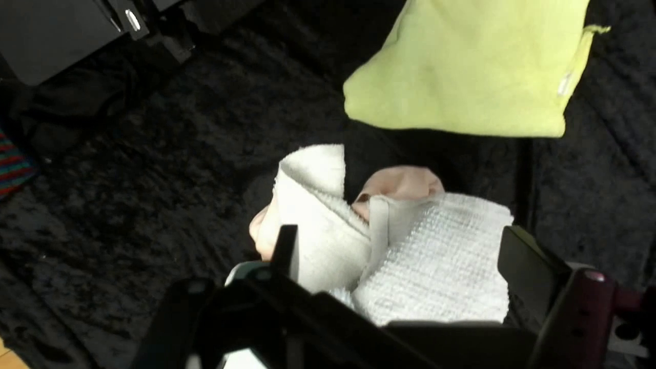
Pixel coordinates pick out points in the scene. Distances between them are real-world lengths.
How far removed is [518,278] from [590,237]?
0.883 feet

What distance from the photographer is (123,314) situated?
43.3 centimetres

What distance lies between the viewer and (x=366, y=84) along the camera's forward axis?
0.278 meters

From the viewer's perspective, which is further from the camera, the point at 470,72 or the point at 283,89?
the point at 283,89

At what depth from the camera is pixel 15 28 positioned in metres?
0.424

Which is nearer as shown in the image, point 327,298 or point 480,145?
point 327,298

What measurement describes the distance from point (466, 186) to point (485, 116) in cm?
8.2

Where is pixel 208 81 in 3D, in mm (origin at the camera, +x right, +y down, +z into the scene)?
(-112, -97, 345)

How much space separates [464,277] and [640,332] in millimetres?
144

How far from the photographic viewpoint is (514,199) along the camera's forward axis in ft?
1.139

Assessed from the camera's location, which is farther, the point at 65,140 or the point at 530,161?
the point at 65,140

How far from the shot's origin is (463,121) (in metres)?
0.287

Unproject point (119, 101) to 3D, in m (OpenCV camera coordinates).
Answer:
(-0.691, -0.280, 1.236)

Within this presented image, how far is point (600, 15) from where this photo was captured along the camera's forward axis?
297 mm

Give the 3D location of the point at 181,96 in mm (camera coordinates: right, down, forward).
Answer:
(-138, -85, 351)

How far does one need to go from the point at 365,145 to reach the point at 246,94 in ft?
0.389

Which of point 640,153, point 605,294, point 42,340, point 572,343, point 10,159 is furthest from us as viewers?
point 10,159

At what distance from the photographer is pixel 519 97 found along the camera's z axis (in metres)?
0.291

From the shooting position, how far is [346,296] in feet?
0.862

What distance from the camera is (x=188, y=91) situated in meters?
0.349

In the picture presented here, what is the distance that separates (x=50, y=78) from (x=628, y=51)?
583mm

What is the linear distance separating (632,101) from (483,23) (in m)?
0.148

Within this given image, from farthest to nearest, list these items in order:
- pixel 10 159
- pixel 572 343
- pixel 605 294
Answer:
pixel 10 159, pixel 605 294, pixel 572 343
